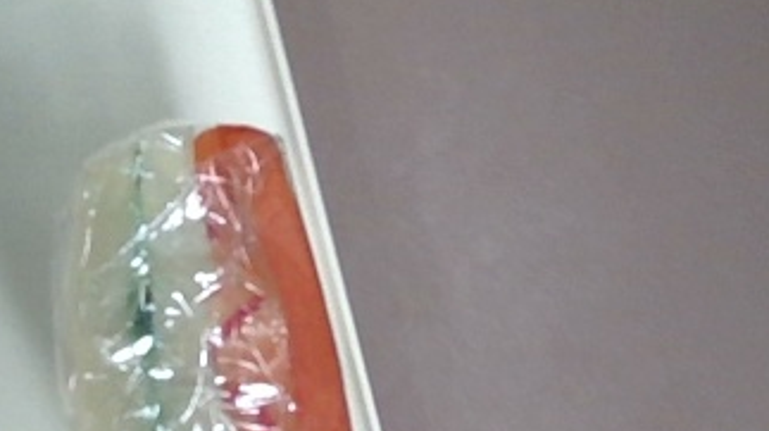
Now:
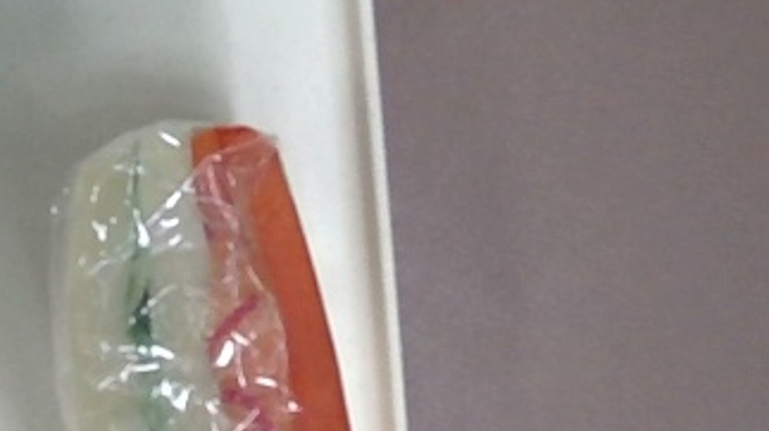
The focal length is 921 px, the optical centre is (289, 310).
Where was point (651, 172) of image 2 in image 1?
[488, 48]
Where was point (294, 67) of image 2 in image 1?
[219, 15]
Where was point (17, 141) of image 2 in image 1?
[41, 95]
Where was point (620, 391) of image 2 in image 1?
[496, 213]
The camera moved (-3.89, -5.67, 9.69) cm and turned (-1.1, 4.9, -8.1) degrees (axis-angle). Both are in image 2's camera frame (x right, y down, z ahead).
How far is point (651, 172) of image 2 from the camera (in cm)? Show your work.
In image 1: (488, 48)
Lens distortion: small
With the camera's turn undone = (488, 48) rotated by (1.1, -4.9, 8.1) degrees = (443, 58)
Disparity in x = 443 - 651 = -208 px
Pixels from centre = 443 - 289 = 154 px
Depth = (focal length * move right - pixels from centre * move ahead) / disparity = (921 * (-3.89) - 154 * 9.69) / (-208) = (-3582.69 - 1492.26) / (-208) = -5074.95 / (-208) = 24.4 cm
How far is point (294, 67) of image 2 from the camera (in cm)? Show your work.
In image 1: (219, 15)
Lens distortion: small
With the camera's turn undone = (219, 15) rotated by (1.1, -4.9, 8.1) degrees = (183, -20)
Disparity in x = 183 - 294 = -111 px
Pixels from centre = 183 - 289 = -106 px
Depth = (focal length * move right - pixels from centre * move ahead) / disparity = (921 * (-3.89) - (-106) * 9.69) / (-111) = (-3582.69 - (-1027.14)) / (-111) = -2555.55 / (-111) = 23.0 cm
